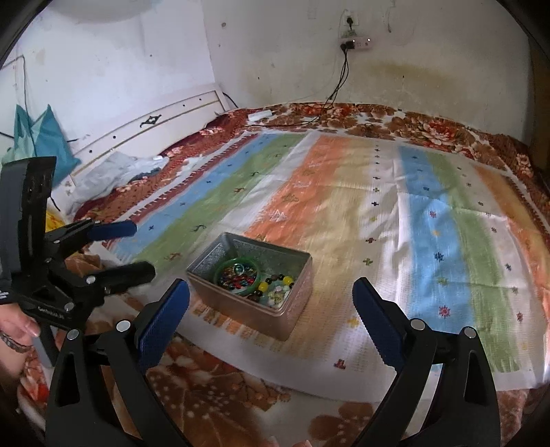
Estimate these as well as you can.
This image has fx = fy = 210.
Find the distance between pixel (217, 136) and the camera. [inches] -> 40 inches
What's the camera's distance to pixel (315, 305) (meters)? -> 0.27 meters
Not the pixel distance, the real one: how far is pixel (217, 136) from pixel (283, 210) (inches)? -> 30 inches
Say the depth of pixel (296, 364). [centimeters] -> 20 centimeters
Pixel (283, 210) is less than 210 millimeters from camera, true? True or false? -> false
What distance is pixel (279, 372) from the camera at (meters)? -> 0.20 meters
